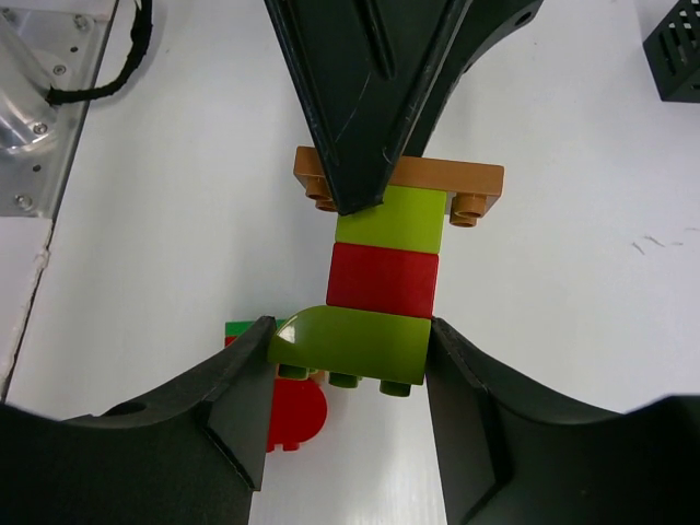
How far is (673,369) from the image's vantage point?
0.32 meters

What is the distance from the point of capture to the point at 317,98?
0.359ft

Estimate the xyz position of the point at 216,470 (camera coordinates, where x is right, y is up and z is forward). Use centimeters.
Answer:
(-2.7, -3.9, 8.2)

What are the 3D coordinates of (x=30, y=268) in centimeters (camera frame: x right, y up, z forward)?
(-23.6, 0.0, 30.6)

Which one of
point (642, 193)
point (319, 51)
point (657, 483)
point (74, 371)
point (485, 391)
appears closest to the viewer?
point (657, 483)

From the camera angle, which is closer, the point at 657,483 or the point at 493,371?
the point at 657,483

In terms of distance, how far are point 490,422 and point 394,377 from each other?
1.85 inches

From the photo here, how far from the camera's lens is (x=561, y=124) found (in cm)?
39.2

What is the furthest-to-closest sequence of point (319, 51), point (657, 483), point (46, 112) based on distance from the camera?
point (46, 112) → point (319, 51) → point (657, 483)

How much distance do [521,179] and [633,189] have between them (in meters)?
0.10

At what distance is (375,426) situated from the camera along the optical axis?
0.29 metres

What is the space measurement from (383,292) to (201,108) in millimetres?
316

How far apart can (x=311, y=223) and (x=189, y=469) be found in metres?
0.28

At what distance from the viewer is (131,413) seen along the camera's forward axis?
0.236 feet

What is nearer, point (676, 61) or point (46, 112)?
point (46, 112)

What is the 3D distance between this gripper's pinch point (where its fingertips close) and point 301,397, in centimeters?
13.5

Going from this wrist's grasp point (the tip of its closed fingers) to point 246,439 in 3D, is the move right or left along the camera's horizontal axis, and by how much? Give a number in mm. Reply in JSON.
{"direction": "left", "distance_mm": 24}

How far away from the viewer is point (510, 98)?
1.304 ft

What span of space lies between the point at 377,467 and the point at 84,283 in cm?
24.5

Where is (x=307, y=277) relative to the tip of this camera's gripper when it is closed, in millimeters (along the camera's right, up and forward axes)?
(-35, 15, 175)

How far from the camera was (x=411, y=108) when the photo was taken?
4.29 inches

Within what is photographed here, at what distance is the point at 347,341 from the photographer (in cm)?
12.5

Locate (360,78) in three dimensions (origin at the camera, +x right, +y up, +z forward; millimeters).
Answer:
(1, 48, 109)

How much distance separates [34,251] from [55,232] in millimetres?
20

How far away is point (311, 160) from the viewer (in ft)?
0.43

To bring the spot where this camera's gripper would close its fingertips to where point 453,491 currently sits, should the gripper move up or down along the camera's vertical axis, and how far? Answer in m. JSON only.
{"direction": "down", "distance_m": 0.035}

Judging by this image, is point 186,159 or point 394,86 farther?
point 186,159
